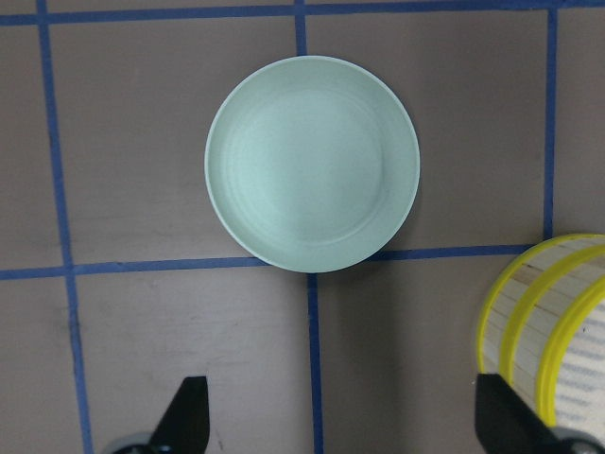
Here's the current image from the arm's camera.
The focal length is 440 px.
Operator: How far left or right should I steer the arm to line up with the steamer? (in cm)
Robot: Right 17.9 cm
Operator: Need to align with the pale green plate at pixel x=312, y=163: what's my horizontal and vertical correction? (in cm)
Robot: Left 0.5 cm and up 9.3 cm
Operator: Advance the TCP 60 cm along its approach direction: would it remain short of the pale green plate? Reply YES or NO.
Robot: NO
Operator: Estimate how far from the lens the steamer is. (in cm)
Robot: Roughly 35.0 cm
